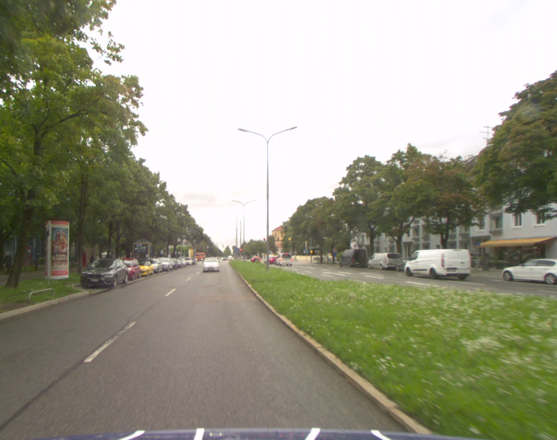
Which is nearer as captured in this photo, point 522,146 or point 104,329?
point 104,329

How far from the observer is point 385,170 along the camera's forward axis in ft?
146

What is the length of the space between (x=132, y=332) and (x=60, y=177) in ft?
32.3

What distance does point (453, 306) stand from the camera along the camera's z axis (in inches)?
378

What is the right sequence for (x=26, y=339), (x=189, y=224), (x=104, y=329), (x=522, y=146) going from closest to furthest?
(x=26, y=339), (x=104, y=329), (x=522, y=146), (x=189, y=224)

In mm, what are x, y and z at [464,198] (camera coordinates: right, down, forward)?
(14571, -1491, 32783)

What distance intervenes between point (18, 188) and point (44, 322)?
26.3 feet

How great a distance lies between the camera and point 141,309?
405 inches

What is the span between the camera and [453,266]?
2326 cm

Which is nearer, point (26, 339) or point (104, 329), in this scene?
point (26, 339)

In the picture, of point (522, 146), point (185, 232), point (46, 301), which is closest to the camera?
point (46, 301)

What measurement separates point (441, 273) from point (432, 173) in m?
11.9

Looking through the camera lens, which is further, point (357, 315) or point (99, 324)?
point (99, 324)

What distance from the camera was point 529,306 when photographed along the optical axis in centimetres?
961

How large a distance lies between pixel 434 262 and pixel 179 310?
19550mm

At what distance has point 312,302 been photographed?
9.75m

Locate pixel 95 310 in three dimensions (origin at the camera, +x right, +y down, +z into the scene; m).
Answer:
(-6.00, 2.92, 9.94)

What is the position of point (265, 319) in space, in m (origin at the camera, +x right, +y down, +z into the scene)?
(-0.40, 2.55, 8.66)

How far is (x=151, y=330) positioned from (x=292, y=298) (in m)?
4.70

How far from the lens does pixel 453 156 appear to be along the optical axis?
3670cm

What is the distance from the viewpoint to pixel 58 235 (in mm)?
18092

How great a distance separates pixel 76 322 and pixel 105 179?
14684 mm

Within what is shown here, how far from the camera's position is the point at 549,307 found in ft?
30.7
